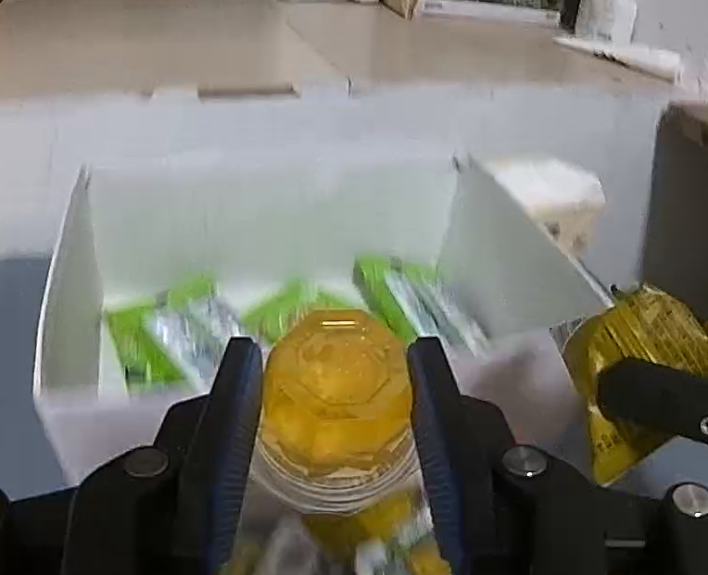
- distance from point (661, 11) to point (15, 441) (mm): 939
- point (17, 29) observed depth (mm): 576
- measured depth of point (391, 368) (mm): 123
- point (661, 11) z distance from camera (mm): 701
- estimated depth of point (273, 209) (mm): 412
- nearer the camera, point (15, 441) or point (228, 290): point (15, 441)
